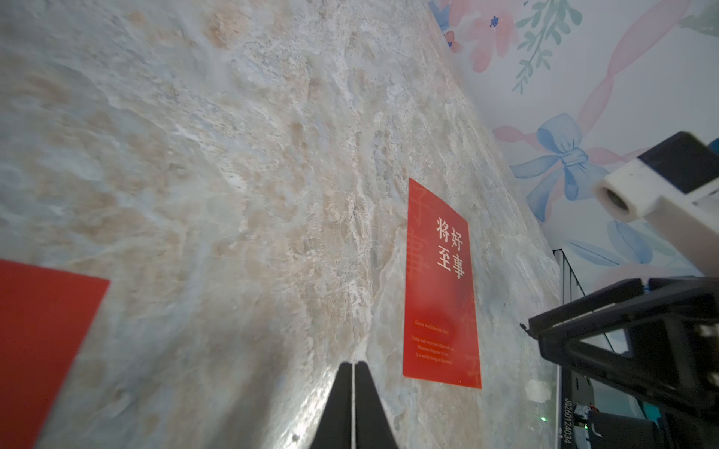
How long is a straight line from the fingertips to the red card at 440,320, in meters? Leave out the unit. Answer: 0.117
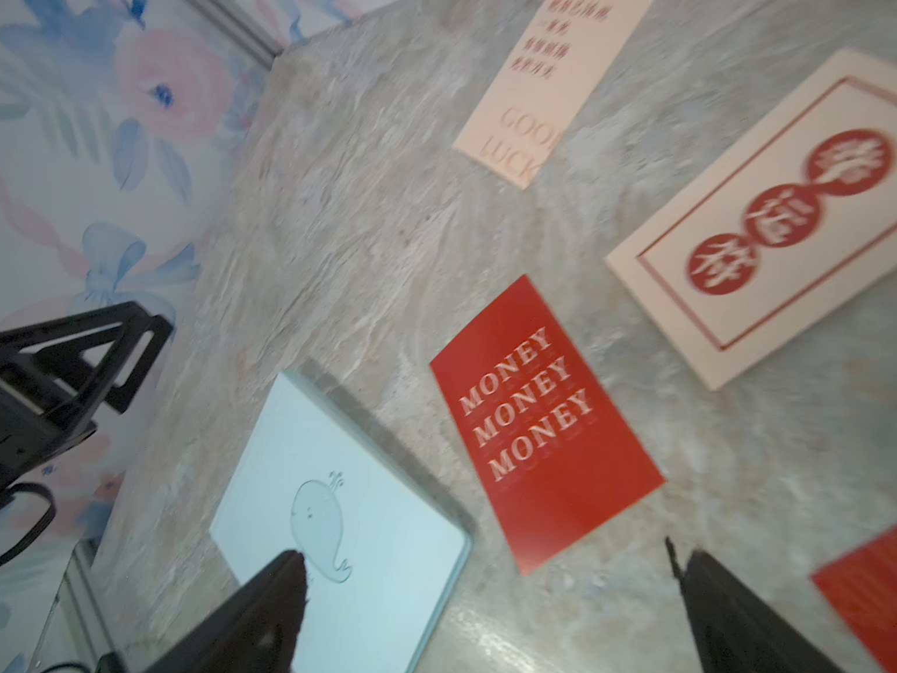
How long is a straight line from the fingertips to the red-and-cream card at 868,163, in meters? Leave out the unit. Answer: 0.227
